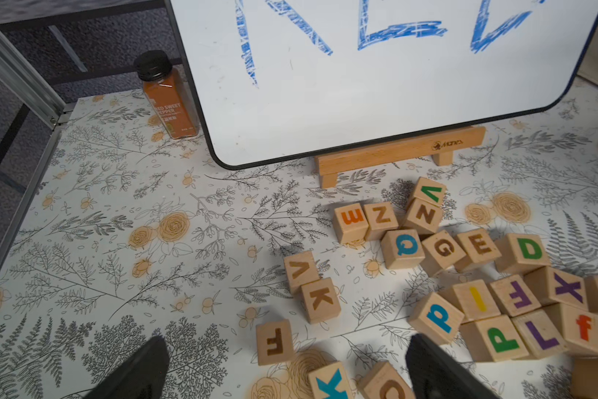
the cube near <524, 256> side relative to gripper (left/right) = right
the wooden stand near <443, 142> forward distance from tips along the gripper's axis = 21.4cm
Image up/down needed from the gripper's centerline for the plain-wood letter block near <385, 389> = down
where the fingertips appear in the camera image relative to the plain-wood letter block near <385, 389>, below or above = above
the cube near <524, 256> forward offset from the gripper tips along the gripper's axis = 12.6cm
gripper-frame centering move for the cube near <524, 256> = right 22.8cm and down 5.8cm
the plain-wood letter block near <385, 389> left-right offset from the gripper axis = right 7.8cm
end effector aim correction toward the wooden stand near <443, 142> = right 17.8cm and up 2.1cm
